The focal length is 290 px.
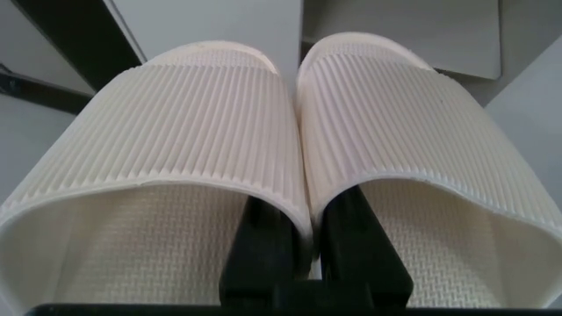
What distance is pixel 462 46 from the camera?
16.08 inches

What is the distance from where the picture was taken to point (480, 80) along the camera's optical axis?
0.399 metres

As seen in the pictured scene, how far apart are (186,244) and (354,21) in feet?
1.394

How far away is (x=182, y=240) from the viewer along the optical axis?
0.138 m

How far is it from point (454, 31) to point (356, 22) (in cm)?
14.2

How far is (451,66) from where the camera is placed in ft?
1.321

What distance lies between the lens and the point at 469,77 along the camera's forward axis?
1.318ft

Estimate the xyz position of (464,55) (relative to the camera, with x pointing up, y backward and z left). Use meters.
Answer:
(0.145, -0.405, -0.263)

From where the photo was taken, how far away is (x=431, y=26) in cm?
42.0

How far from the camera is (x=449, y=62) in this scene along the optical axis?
405 millimetres

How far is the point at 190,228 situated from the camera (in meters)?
0.139

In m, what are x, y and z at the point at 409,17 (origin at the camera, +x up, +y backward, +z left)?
(0.211, -0.428, -0.195)

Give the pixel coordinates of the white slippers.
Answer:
[299, 149]
